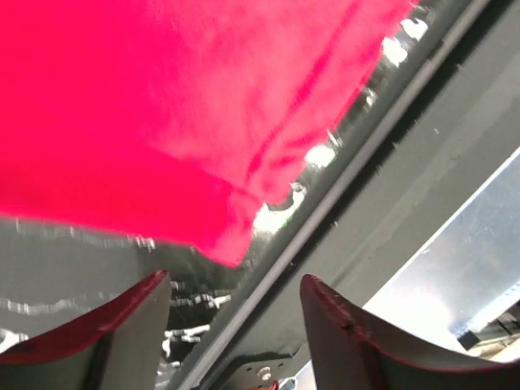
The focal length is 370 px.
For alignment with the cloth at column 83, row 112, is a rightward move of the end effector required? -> no
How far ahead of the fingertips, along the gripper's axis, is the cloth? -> about 4.1 cm
